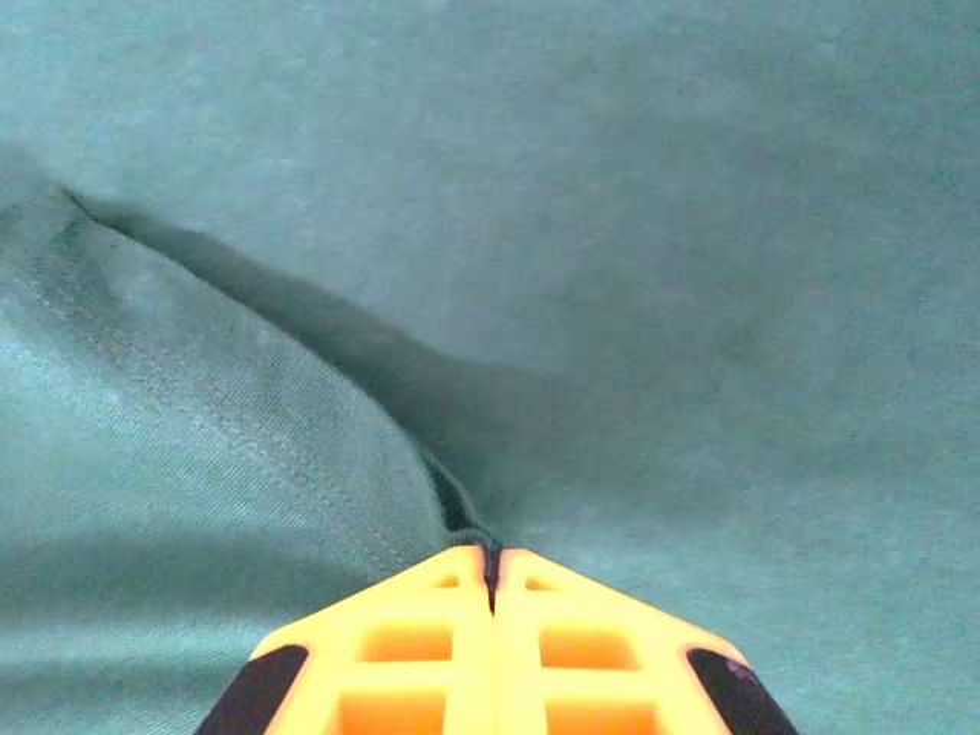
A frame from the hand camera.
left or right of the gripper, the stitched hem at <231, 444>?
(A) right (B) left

(B) left

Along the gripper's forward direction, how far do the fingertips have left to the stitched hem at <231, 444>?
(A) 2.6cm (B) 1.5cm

(A) 2.6cm

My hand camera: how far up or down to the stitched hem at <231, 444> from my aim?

Up: 0.8cm

